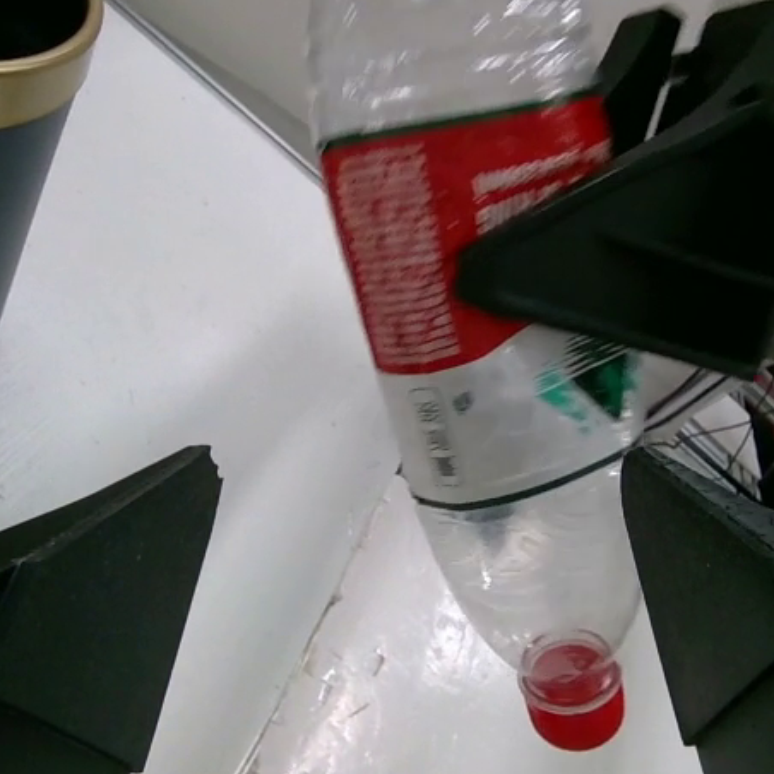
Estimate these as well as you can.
What is the projected distance from the fingertips to the bottle at x=459, y=110 along the approach direction?
=> about 5.6 cm
teleop check: sideways distance from claw to the bottle at x=459, y=110?
=> 1.0 cm to the right
